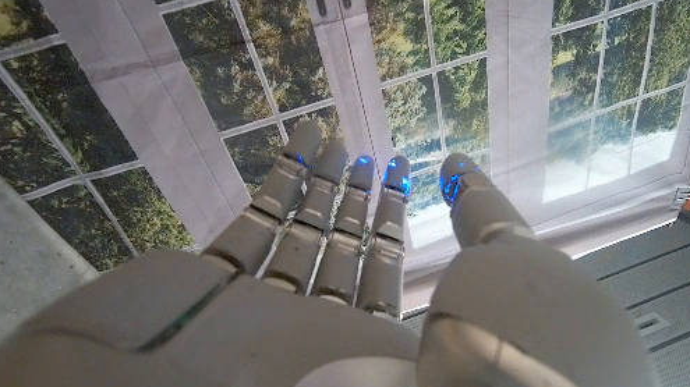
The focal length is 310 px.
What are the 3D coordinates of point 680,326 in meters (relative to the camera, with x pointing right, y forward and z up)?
(1.480, 1.172, -0.538)

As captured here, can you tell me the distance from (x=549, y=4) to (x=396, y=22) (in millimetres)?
322

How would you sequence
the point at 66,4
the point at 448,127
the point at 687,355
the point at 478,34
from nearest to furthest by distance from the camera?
the point at 66,4, the point at 478,34, the point at 448,127, the point at 687,355

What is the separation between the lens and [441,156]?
2.357 ft

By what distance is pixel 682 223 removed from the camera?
1605mm

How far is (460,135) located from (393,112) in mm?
169

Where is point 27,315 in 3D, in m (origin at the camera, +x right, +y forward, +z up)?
(-0.558, 0.605, -0.204)

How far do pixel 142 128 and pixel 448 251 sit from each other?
727mm

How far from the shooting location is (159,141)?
64.1 cm

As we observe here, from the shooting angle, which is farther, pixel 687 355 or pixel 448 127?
pixel 687 355

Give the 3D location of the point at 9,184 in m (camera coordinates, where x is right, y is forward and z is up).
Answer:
(-0.605, 0.646, 0.010)

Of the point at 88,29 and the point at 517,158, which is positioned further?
the point at 517,158

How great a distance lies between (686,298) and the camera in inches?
49.71

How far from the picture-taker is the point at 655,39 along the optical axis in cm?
67.2

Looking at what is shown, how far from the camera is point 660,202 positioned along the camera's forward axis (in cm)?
84.9

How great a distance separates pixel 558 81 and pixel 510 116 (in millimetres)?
124

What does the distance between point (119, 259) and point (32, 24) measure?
1.344ft

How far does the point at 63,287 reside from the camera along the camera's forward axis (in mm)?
690

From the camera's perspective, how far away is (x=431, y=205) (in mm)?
766

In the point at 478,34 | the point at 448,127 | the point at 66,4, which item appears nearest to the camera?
the point at 66,4

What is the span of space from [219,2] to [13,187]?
497mm

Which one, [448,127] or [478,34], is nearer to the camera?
[478,34]

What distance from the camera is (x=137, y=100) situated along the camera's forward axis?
610 millimetres
